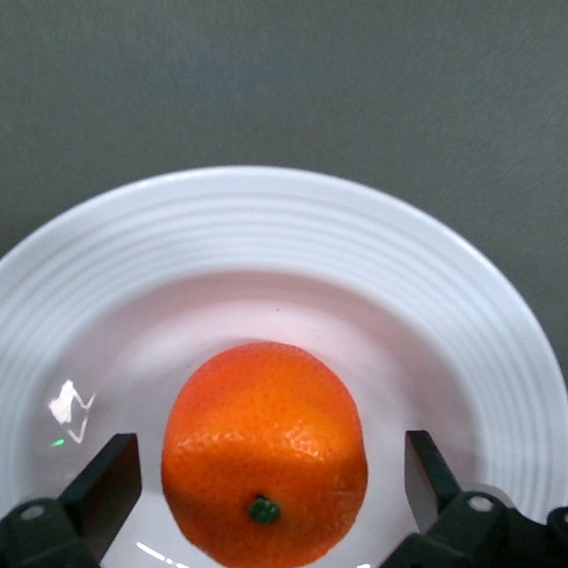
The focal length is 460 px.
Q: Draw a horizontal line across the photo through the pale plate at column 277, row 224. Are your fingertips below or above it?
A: Below
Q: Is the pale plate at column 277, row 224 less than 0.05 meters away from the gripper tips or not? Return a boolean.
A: False
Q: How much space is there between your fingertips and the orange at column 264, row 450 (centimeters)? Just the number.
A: 4.3
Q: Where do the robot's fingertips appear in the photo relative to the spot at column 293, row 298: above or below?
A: Below
